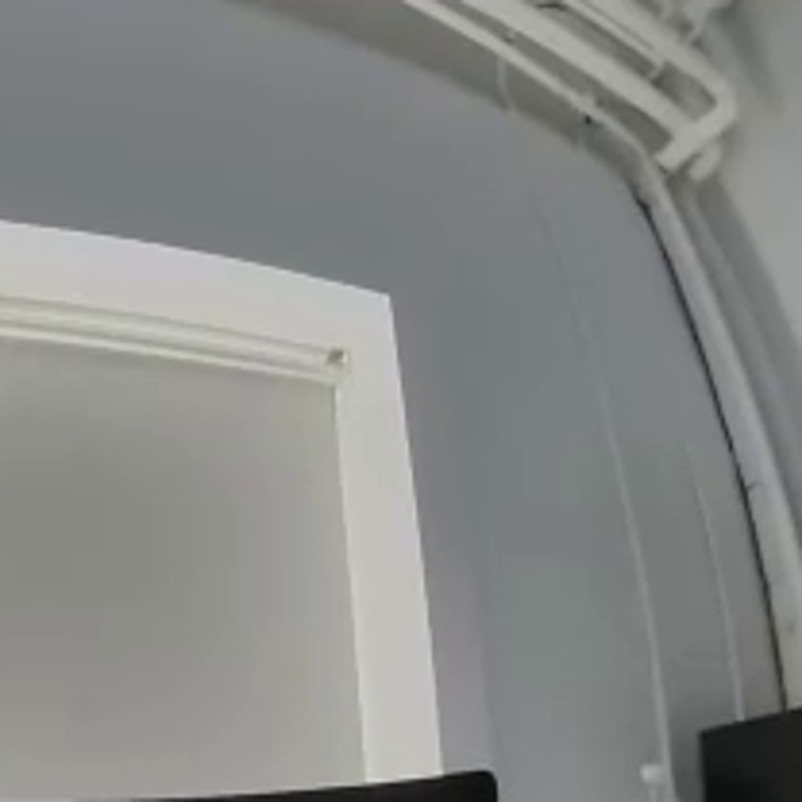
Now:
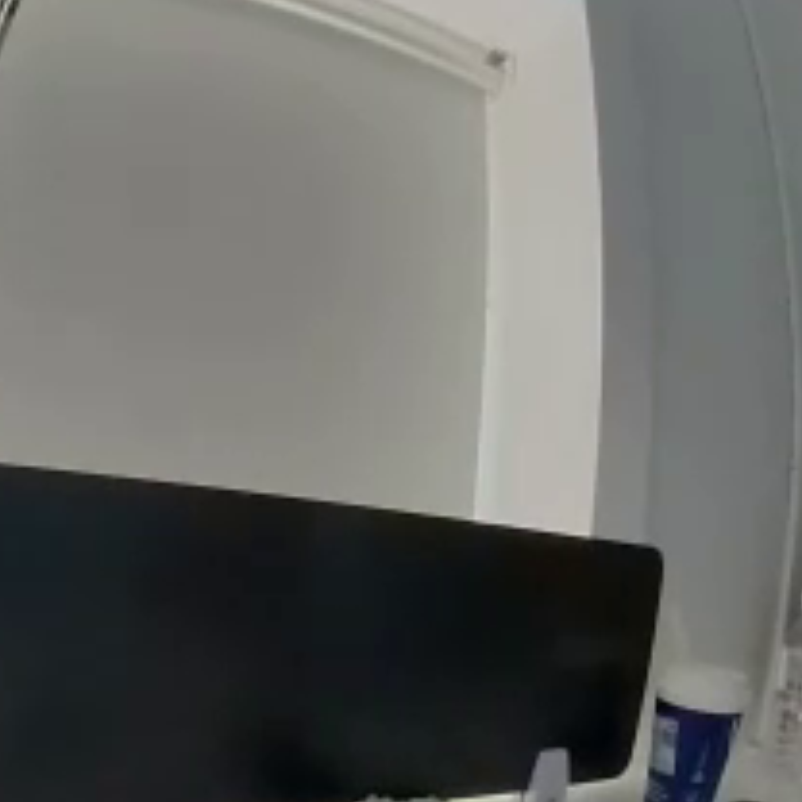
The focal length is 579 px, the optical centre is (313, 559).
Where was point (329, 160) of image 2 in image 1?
[207, 480]
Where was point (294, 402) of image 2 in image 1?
[198, 685]
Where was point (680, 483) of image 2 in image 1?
[518, 709]
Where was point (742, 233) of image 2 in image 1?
[562, 457]
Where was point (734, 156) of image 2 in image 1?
[549, 388]
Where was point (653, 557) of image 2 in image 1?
[489, 782]
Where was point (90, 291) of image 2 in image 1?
[30, 620]
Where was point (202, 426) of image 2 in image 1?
[127, 716]
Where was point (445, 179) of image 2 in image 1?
[304, 472]
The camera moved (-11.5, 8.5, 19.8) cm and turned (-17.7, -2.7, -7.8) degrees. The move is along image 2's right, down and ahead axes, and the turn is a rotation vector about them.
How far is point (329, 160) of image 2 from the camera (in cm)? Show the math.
In image 1: (207, 480)
Lens distortion: too large to triangulate
Estimated depth ≈ 66.3 cm
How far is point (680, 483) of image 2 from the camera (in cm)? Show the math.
In image 1: (518, 709)
Lens distortion: too large to triangulate
Estimated depth ≈ 66.9 cm
